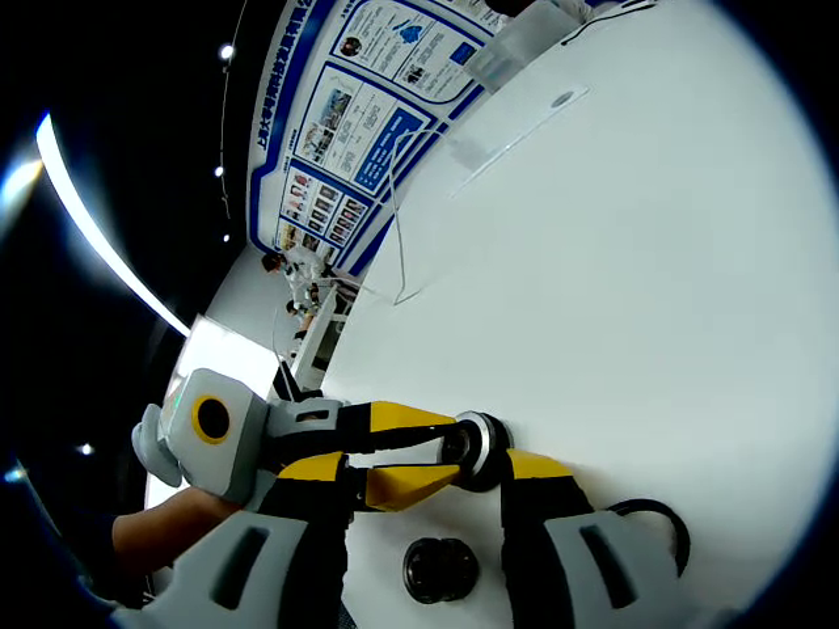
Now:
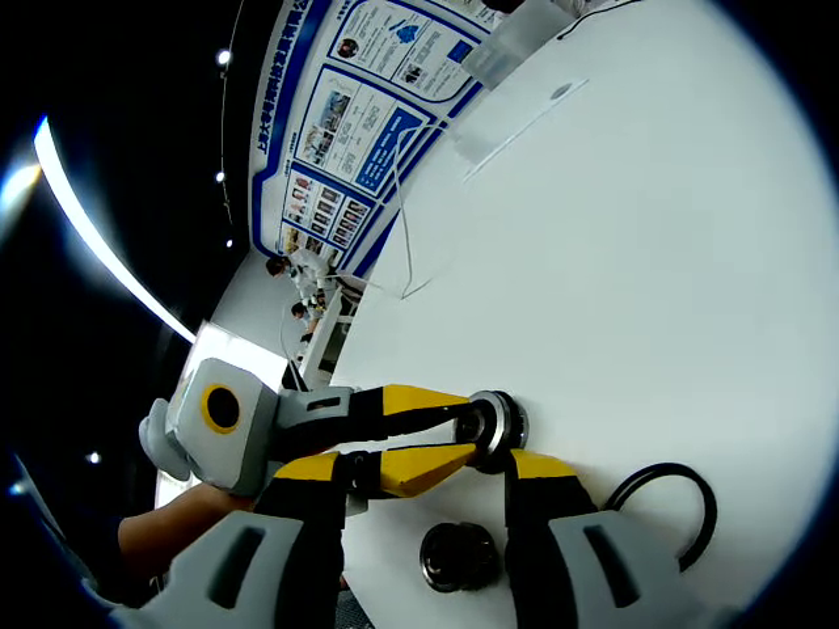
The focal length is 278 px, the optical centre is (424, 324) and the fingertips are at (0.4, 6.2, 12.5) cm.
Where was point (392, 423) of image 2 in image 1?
[379, 439]
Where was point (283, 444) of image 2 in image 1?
[273, 454]
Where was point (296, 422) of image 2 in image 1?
[285, 433]
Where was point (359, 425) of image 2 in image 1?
[347, 439]
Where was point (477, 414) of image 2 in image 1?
[463, 435]
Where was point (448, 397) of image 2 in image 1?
[435, 417]
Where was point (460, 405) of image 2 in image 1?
[446, 425]
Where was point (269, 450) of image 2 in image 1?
[259, 458]
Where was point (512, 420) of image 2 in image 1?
[497, 443]
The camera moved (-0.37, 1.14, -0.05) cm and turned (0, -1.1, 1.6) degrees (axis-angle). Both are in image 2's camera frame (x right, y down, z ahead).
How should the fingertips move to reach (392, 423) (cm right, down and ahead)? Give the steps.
In image 1: (379, 439)
Lens distortion: too large to triangulate
Depth ≈ 14.3 cm
Right of the camera ≈ -1.7 cm
Down from the camera ≈ 5.4 cm
Offset = (right, down, depth) − fingertips = (-1.7, 5.4, 14.3) − (0.4, 6.2, 12.5) = (-2.1, -0.8, 1.8) cm
Is that point where the fingertips would close? no
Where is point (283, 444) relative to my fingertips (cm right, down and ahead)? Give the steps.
In image 1: (273, 454)
Lens distortion: too large to triangulate
Depth ≈ 14.9 cm
Right of the camera ≈ -9.0 cm
Down from the camera ≈ 7.7 cm
Offset = (right, down, depth) − fingertips = (-9.0, 7.7, 14.9) − (0.4, 6.2, 12.5) = (-9.4, 1.5, 2.4) cm
Is that point where the fingertips would close? no
